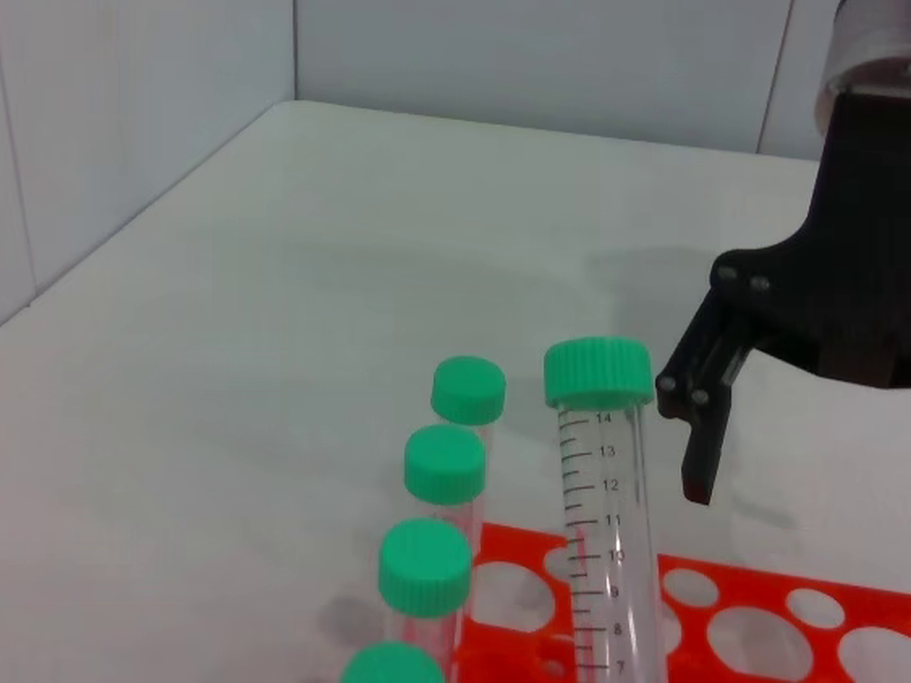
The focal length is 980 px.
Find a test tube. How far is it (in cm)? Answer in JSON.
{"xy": [423, 554], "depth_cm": 21.5}
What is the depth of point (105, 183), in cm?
57.2
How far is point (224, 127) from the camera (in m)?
0.71
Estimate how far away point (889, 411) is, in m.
0.47
